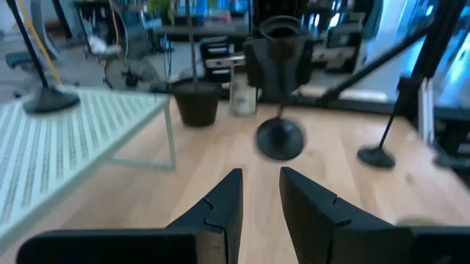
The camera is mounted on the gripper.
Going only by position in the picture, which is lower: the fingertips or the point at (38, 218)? The point at (38, 218).
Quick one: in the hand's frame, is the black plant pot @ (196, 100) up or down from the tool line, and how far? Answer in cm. 5.1cm down.
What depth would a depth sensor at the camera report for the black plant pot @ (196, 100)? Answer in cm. 51.4cm.
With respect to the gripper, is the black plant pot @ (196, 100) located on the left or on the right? Left.
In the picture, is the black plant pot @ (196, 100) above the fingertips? Yes.
